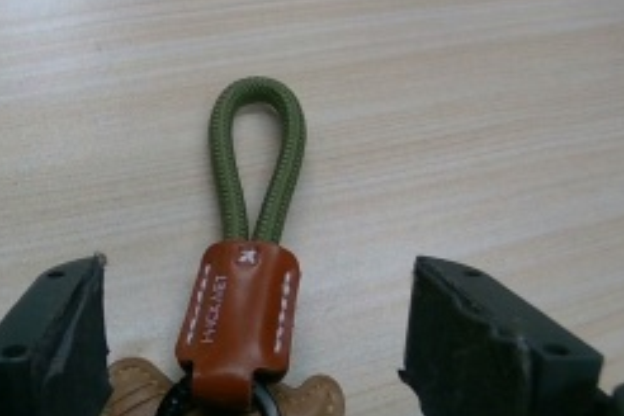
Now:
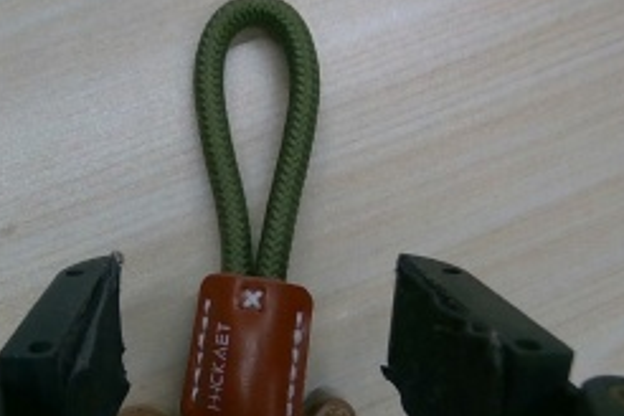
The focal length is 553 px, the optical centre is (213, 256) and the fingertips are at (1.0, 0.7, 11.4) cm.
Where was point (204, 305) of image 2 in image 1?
[204, 270]
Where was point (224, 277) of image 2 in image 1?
[225, 243]
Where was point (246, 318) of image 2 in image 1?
[241, 269]
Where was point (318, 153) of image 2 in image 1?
[306, 183]
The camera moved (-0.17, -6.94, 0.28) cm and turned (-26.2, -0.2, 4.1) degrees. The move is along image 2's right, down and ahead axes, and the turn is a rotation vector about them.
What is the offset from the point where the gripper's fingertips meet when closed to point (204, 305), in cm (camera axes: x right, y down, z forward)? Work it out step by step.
Match in image 1: (204, 270)
Lens distortion: small
Without the rotation = (204, 270) rotated by (26.2, 0.2, -4.1) degrees = (196, 2)
Parallax in y = 2 - 305 = -303 px
Pixels from centre = 2 - 256 = -254 px
Depth = (focal length × move down - pixels from centre × move ahead) / parallax = (553 × (-6.94) - (-254) × 0.28) / (-303) = (-3837.82 - (-71.12)) / (-303) = -3766.7 / (-303) = 12.4 cm
Right of the camera = (x - centre x) × depth / focal length = (204 - 213) × 12.4 / 553 = -0.2 cm
Down from the camera = (y - centre y) × depth / focal length = (305 - 256) × 12.4 / 553 = 1.1 cm
Offset = (right, down, depth) - fingertips = (-0.2, 1.1, 12.4) - (1.0, 0.7, 11.4) = (-1.2, 0.4, 1.0) cm
Between the fingers? maybe
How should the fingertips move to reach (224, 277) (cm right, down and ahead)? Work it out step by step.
Match in image 1: (225, 243)
Lens distortion: small
Without the rotation = (225, 243) rotated by (26.2, 0.2, -4.1) degrees = (218, -33)
Parallax in y = -33 - 277 = -310 px
Pixels from centre = -33 - 256 = -289 px
Depth = (focal length × move down - pixels from centre × move ahead) / parallax = (553 × (-6.94) - (-289) × 0.28) / (-310) = (-3837.82 - (-80.92)) / (-310) = -3756.9 / (-310) = 12.1 cm
Right of the camera = (x - centre x) × depth / focal length = (224 - 213) × 12.1 / 553 = 0.2 cm
Down from the camera = (y - centre y) × depth / focal length = (277 - 256) × 12.1 / 553 = 0.5 cm
Offset = (right, down, depth) - fingertips = (0.2, 0.5, 12.1) - (1.0, 0.7, 11.4) = (-0.8, -0.2, 0.7) cm
Between the fingers? maybe
